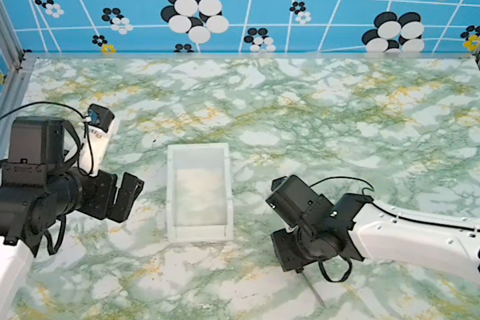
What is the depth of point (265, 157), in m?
1.041
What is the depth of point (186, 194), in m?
0.985
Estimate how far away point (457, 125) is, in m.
1.092
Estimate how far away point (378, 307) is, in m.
0.847
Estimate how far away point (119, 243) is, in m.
0.922
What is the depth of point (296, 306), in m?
0.850
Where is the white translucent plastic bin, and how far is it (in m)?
(200, 195), 0.982 m
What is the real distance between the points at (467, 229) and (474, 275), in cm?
4.6
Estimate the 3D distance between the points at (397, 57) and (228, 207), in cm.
64.2
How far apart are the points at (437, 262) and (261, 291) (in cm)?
39.7
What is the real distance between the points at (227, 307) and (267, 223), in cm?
17.3
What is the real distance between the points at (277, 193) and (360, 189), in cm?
33.4
